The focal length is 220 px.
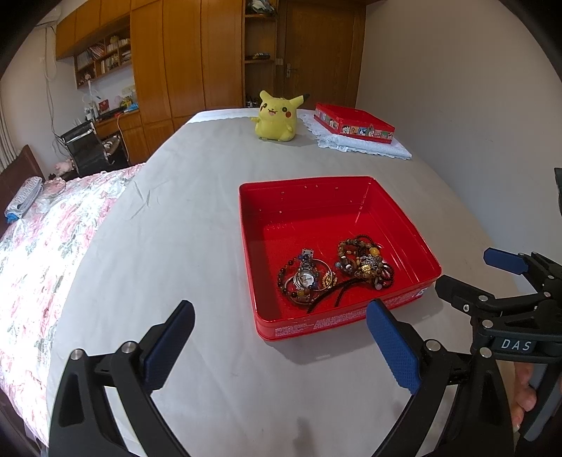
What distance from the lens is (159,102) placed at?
1544 mm

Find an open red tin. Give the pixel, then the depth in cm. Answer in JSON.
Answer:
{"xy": [306, 327], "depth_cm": 21.6}

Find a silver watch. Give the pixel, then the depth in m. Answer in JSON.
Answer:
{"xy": [306, 274], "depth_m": 0.285}

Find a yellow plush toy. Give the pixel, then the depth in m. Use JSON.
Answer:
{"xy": [276, 118], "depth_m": 0.543}

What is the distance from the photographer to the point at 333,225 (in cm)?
37.2

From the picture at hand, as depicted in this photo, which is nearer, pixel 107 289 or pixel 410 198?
pixel 107 289

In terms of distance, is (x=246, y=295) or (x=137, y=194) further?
(x=137, y=194)

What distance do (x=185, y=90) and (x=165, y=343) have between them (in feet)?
7.247

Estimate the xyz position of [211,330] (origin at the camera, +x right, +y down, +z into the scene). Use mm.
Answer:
(-84, 112, 237)

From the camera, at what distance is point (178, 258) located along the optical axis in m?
0.307

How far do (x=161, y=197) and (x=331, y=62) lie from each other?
2.580 m

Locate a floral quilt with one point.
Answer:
(42, 253)

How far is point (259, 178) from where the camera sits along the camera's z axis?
0.464 m

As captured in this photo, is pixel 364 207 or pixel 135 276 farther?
pixel 364 207

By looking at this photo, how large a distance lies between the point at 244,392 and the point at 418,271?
0.292 m

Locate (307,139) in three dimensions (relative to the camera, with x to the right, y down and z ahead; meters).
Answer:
(0.086, -0.325, 0.647)

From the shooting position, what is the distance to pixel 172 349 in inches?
3.12

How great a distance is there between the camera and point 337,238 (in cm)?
35.2

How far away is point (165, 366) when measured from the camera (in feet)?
0.232

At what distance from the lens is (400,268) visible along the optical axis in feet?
1.019

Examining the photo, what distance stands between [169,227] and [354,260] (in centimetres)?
32.1

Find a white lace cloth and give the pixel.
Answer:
(372,148)
